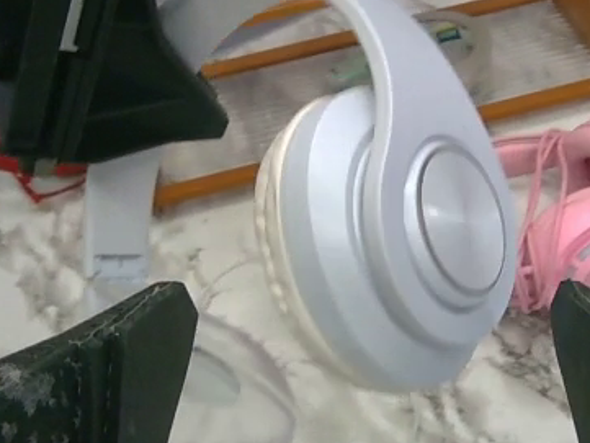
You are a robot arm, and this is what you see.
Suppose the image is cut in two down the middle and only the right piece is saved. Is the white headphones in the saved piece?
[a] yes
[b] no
a
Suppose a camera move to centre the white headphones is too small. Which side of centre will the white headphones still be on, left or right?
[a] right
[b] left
a
